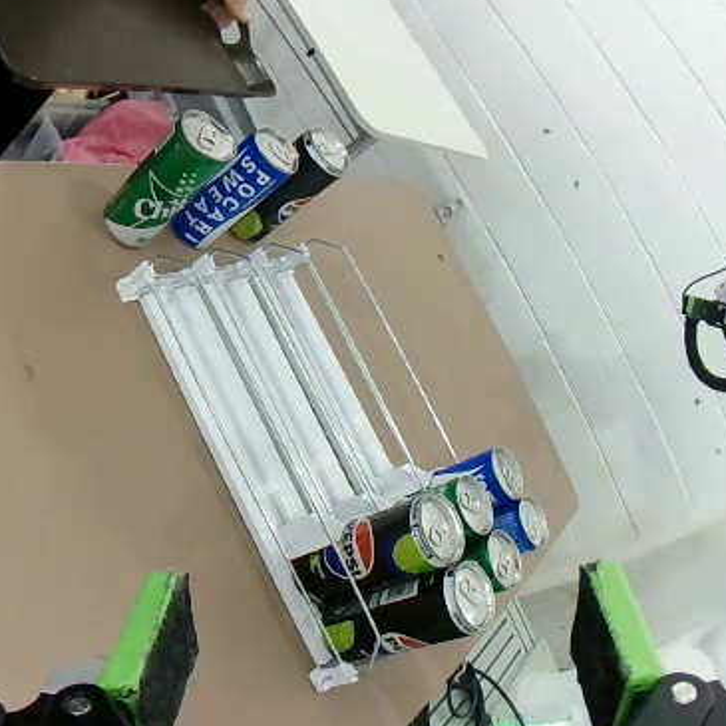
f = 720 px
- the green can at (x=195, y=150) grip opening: 4.5 centimeters.
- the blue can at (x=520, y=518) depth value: 60.7 centimeters.
